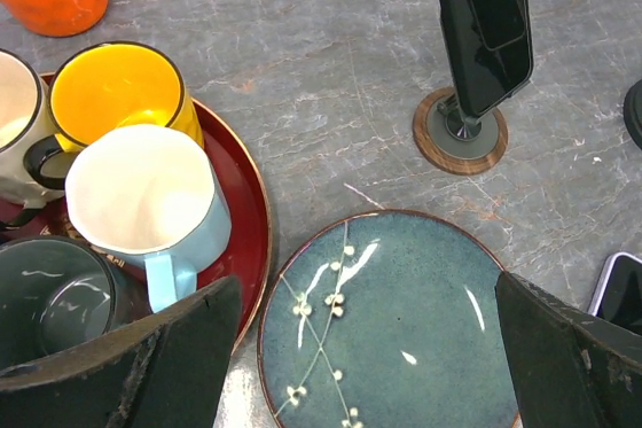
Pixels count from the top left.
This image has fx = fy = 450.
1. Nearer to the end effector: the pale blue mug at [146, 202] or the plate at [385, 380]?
The closer one is the pale blue mug.
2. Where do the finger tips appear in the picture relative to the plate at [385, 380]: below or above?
In the picture, the finger tips are above the plate at [385, 380].
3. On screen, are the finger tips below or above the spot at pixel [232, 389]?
In the picture, the finger tips are above the spot at pixel [232, 389].
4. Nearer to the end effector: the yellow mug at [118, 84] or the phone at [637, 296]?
The closer one is the yellow mug.
